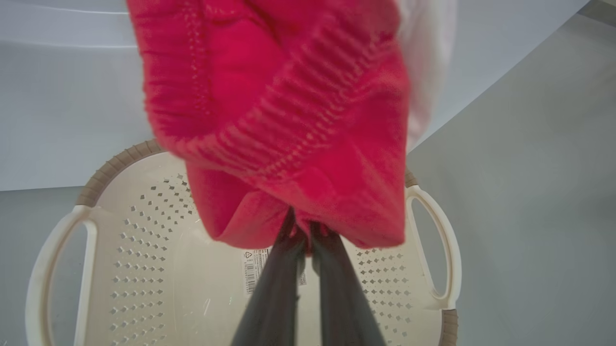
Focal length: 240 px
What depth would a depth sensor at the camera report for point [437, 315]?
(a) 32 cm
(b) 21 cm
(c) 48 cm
(b)
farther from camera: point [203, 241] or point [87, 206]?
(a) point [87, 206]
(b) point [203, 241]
(b)
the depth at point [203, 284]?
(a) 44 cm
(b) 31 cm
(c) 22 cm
(b)
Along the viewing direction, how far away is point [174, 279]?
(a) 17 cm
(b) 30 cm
(b)
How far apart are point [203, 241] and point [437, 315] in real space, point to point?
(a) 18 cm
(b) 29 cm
(b)
